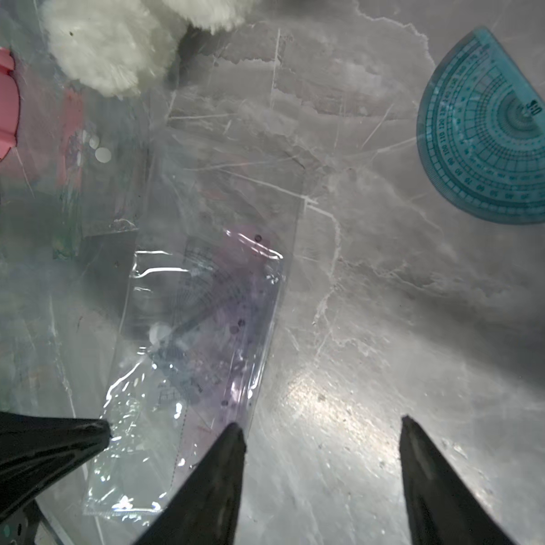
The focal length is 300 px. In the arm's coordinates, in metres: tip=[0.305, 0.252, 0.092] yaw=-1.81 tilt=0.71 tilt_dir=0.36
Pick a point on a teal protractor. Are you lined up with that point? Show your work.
Teal protractor: at (510, 137)
Where the gripper would land if it went straight down: (379, 379)
Error right in the picture: about 0.066 m
Error up in the picture: about 0.115 m
Picture right, in the arm's axes = (cos(yaw), sin(yaw)) = (cos(-1.81), sin(-1.81)) = (-0.237, -0.972)
Picture up, in the arm's axes = (-sin(yaw), cos(yaw)) = (0.972, -0.237)
Move = error right * picture right + error up * picture up = 0.066 * (-0.237, -0.972) + 0.115 * (0.972, -0.237) = (0.096, -0.091) m
Goal = tip + move = (0.305, 0.252) + (0.096, -0.091) = (0.401, 0.161) m
Distance to move = sqrt(0.096^2 + (-0.091)^2) = 0.132 m
Lined up (within 0.02 m)? 0.132 >= 0.02, so no
